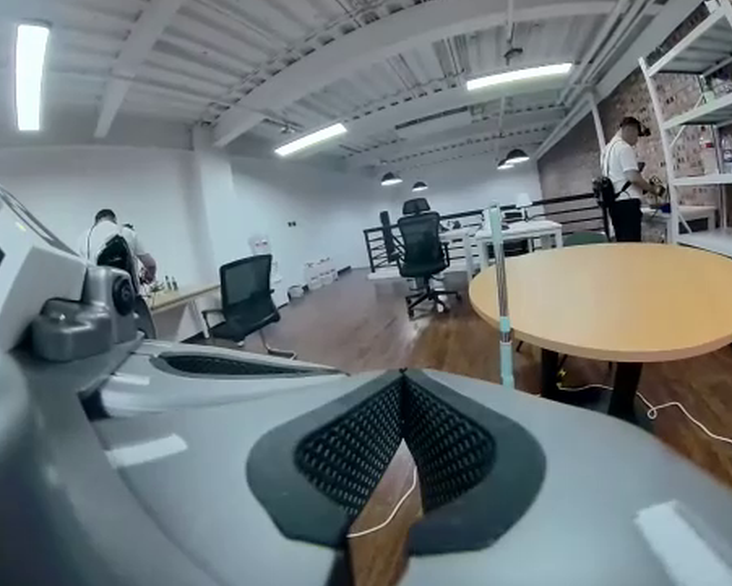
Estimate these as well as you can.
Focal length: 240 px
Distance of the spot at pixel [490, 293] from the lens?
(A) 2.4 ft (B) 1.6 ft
(A)
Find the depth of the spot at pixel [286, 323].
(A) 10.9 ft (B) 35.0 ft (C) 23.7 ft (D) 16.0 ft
(A)
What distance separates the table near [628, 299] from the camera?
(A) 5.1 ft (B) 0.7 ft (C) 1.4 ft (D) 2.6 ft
(C)
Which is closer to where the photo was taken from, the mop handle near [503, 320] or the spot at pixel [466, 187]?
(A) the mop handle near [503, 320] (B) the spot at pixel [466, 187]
(A)
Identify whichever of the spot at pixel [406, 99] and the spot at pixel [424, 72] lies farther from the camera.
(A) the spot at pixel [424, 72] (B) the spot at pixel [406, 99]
(B)
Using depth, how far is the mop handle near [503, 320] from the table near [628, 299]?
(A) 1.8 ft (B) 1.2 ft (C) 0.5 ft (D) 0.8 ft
(B)
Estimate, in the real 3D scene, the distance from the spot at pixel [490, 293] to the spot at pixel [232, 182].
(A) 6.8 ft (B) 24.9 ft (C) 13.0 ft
(C)
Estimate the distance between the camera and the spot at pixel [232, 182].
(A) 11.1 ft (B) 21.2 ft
(A)
